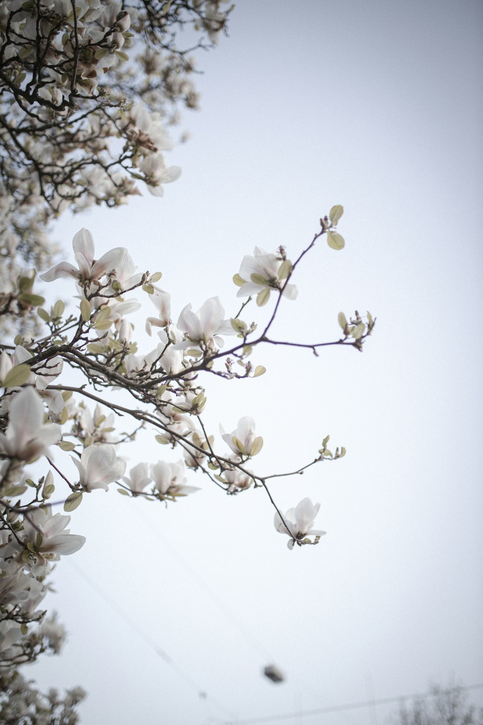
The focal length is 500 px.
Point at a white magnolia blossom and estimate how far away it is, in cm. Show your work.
Pixel: (87, 261)
Opposite edges: (40, 275), (127, 251)
Span in the image = sqrt((127 - 40)^2 + (275 - 251)^2) = 90 px
True span: about 13.5 cm
Depth = focal length * true span / span in the image = 500 * 13.5 / 90 = 75.0 cm
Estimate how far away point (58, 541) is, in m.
0.698
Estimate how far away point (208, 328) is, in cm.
77.8
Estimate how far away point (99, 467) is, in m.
0.733
